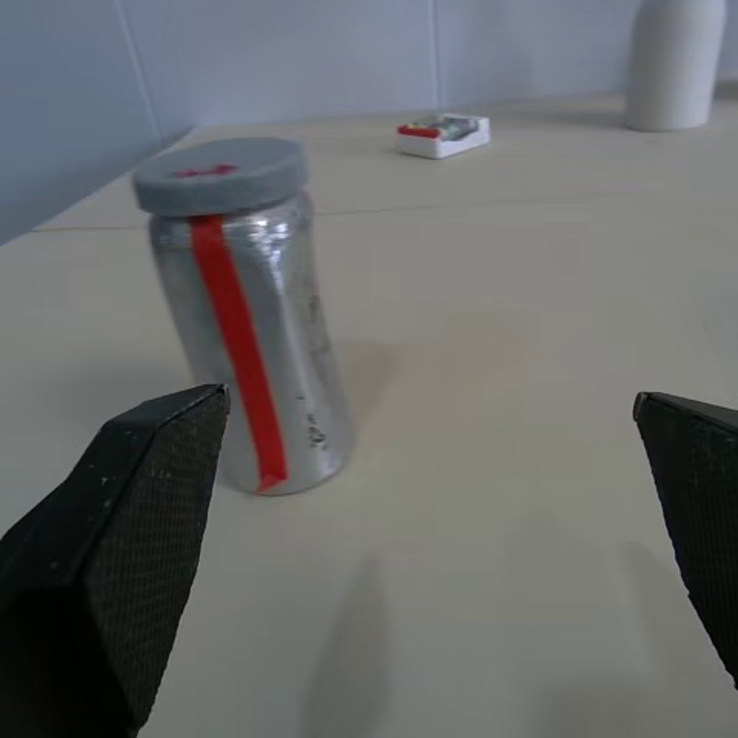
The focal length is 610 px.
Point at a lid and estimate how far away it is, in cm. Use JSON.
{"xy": [228, 176], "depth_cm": 16.4}
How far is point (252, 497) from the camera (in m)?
0.210
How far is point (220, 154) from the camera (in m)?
0.184
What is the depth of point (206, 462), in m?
0.093
